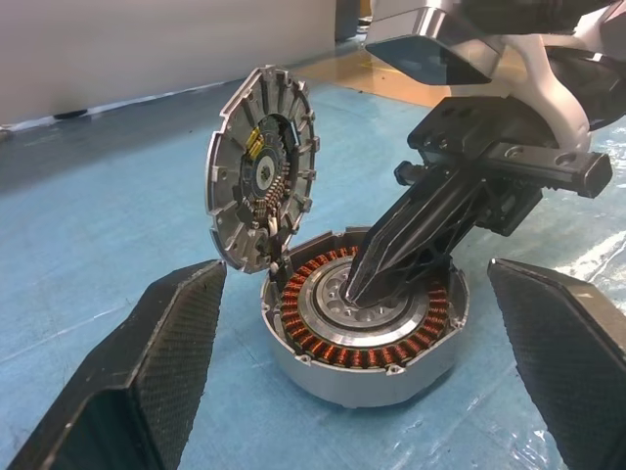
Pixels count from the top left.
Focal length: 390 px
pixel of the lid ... (263, 182)
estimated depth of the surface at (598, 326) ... 0.066 meters
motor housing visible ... Y
